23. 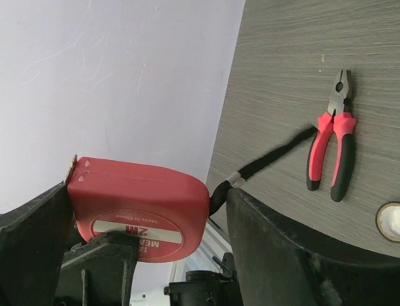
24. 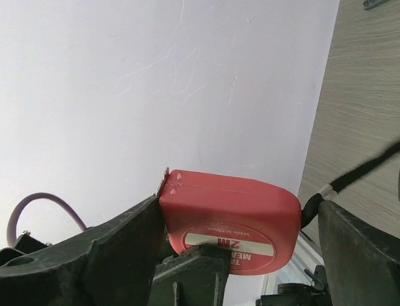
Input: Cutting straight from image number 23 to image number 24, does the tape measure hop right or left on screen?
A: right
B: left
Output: A: right
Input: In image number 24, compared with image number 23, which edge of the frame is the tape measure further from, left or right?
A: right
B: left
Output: B: left
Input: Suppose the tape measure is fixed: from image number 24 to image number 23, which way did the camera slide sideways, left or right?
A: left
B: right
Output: B: right
